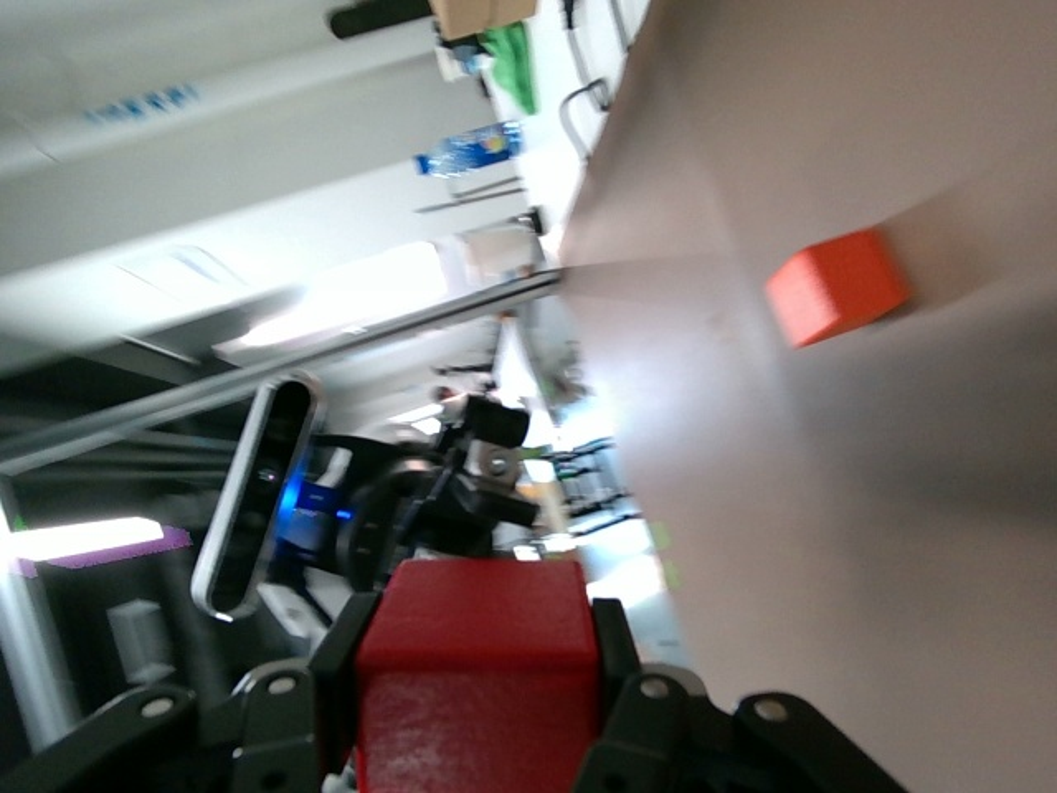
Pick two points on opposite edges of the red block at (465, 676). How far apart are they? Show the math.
Actual size ≈ 4.7 cm
Edges: (357, 676), (598, 676)
Apparent size = 598 − 357 = 241 px
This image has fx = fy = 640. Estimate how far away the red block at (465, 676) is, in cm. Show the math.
Depth = focal length × actual size / apparent size = 640 × 4.7 / 241 = 12.5 cm
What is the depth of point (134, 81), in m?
2.321
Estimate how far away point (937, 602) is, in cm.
43.0
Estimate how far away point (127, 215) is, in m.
2.412
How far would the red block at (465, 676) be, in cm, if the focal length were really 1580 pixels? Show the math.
Depth = focal length × actual size / apparent size = 1580 × 4.7 / 241 = 30.8 cm
